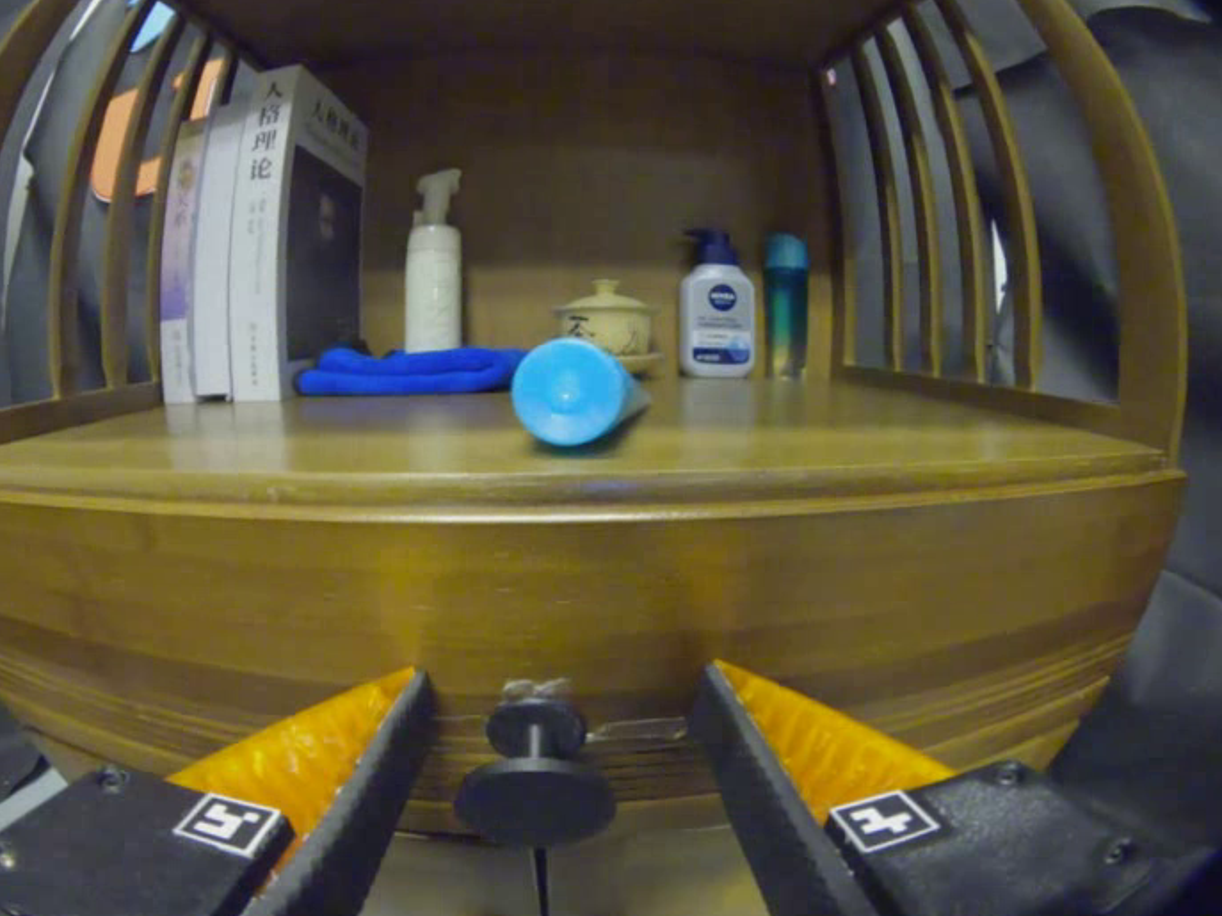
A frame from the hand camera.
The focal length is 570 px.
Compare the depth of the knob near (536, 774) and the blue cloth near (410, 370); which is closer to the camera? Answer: knob
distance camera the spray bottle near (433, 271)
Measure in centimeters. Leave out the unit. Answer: 40.9
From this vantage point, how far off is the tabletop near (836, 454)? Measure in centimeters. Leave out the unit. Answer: 15.0
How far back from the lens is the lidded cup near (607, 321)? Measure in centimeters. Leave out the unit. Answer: 39.2
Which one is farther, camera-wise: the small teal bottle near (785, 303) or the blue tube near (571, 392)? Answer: small teal bottle
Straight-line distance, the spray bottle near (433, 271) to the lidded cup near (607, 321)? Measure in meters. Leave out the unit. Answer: 0.142
